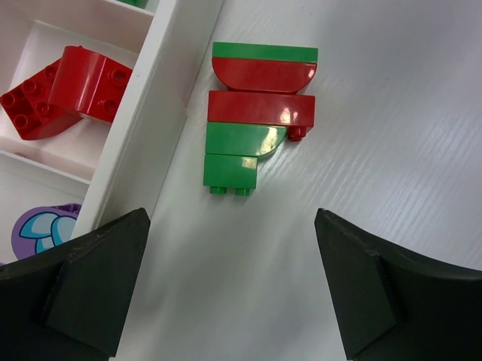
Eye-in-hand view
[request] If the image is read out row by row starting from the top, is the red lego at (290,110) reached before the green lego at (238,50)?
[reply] no
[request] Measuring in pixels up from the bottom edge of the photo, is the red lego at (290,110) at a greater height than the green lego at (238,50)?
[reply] no
